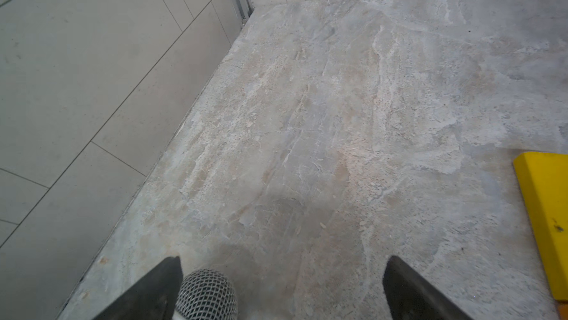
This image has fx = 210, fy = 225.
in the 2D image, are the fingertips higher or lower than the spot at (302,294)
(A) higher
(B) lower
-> (A)
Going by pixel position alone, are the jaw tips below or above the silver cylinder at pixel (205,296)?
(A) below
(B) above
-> (B)
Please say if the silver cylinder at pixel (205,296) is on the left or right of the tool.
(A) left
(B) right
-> (A)
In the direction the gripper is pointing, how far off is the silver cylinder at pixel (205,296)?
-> 1.9 cm.
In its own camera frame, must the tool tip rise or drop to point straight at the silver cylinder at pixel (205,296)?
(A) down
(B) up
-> (A)
